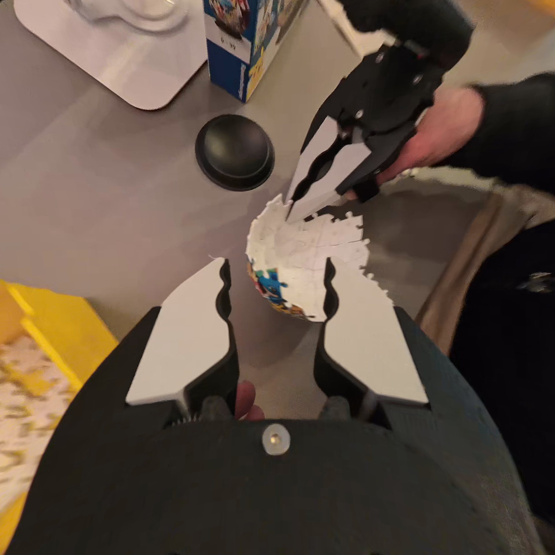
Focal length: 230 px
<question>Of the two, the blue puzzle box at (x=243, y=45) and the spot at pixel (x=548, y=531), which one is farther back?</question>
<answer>spot at pixel (x=548, y=531)</answer>
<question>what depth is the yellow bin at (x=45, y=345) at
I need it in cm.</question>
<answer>13.9</answer>
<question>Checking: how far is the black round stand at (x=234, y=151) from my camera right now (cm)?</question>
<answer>26.4</answer>
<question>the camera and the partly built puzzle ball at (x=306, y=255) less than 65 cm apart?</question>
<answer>yes</answer>
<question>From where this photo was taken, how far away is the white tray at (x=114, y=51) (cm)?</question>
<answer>25.0</answer>
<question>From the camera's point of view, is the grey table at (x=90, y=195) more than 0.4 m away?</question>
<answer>no</answer>
